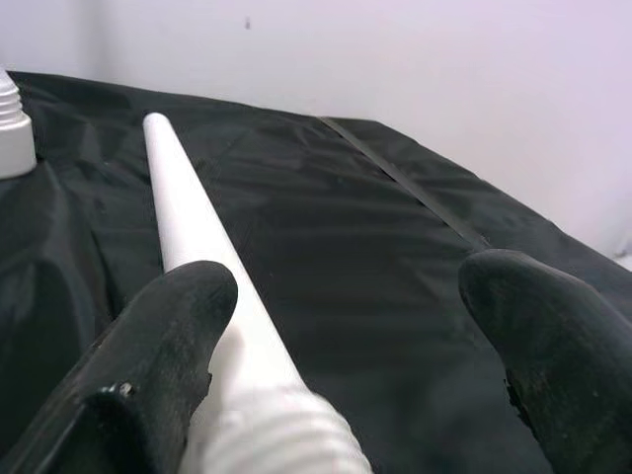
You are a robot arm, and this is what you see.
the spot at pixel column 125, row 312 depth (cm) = 7.0
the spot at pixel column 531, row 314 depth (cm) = 7.6
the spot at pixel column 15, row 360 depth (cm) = 13.8
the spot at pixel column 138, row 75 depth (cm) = 45.2
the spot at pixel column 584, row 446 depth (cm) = 6.3
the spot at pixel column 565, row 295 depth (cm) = 7.1
